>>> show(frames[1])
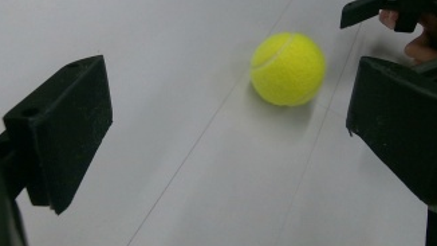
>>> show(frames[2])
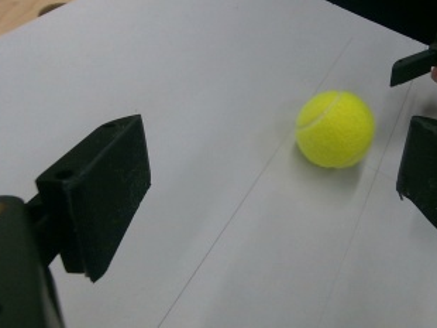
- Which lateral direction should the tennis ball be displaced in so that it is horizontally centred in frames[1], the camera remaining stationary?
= left
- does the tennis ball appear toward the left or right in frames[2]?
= right
